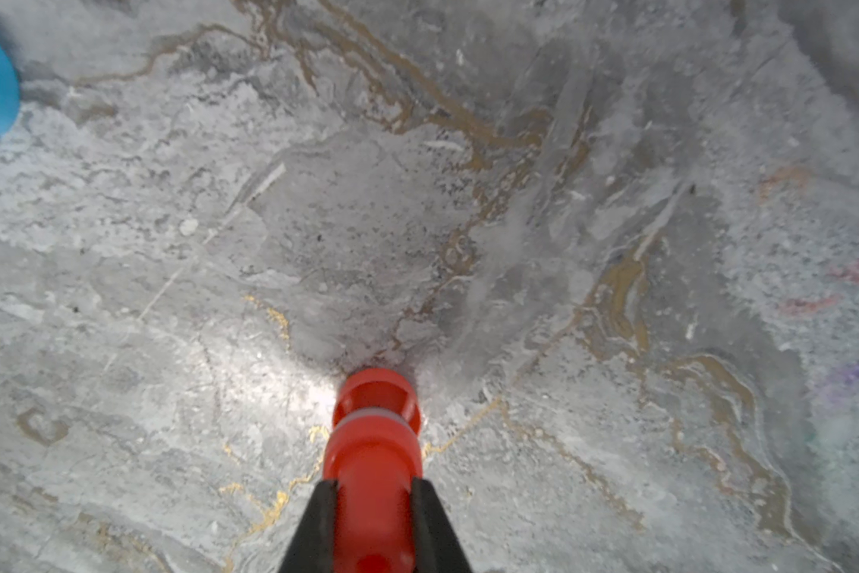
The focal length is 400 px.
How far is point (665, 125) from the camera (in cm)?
10.7
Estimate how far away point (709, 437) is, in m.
0.132
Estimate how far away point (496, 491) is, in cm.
13.5
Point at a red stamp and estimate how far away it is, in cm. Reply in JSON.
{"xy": [371, 537], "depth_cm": 7.8}
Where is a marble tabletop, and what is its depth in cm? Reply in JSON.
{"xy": [595, 187], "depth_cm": 11.0}
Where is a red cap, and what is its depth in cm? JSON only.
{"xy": [377, 393], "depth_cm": 11.5}
